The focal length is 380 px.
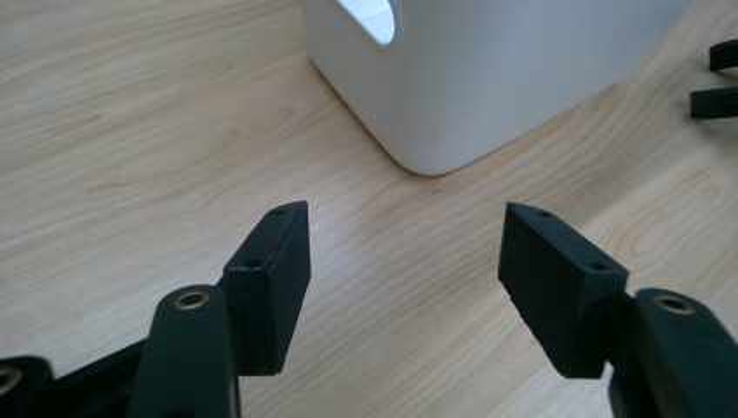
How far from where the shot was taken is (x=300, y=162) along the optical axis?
25.7 centimetres

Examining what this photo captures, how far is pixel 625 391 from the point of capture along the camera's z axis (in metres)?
0.064

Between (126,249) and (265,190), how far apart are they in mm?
86

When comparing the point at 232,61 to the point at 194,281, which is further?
the point at 232,61

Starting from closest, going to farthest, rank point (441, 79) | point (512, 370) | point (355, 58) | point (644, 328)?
1. point (644, 328)
2. point (441, 79)
3. point (512, 370)
4. point (355, 58)

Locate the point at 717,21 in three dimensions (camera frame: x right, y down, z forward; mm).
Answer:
(364, -196, 393)

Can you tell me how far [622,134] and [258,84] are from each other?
0.950ft

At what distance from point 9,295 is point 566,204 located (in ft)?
1.103

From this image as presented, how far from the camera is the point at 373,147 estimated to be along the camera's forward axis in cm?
26.9

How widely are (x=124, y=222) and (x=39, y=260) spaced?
0.046 m

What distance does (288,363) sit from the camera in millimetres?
195

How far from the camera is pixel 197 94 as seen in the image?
0.278m

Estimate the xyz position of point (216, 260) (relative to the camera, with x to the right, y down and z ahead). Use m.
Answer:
(-0.088, 0.029, 0.218)

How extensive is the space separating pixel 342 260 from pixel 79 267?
146 mm

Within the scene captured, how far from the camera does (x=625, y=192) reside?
271mm

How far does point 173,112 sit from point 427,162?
18.3 centimetres

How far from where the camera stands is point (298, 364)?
0.196 meters

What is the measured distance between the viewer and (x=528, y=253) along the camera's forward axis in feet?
0.289

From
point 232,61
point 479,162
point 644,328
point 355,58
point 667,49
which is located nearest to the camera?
point 644,328

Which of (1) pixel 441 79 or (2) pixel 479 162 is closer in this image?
(1) pixel 441 79

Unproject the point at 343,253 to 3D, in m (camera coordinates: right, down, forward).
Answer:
(-0.015, 0.026, 0.228)

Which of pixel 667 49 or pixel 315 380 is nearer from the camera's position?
pixel 315 380

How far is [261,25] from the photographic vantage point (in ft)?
1.062
